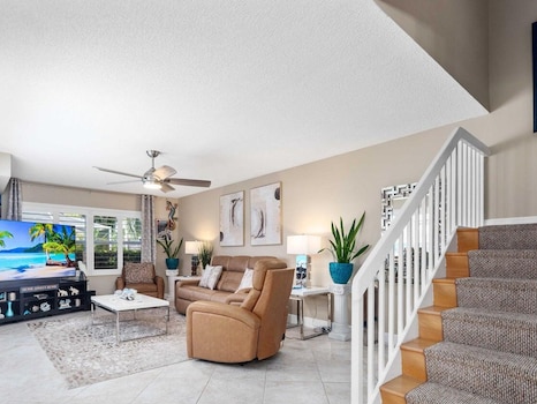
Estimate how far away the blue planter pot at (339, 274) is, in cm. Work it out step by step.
Edge pixels: (328, 270), (353, 270)
Physical span ≈ 29.7 cm
Span in pixels = 353 - 328 = 25 px
Focal length ≈ 340 px
Depth = focal length * physical span / span in pixels = 340 * 29.7 / 25 = 403.9 cm
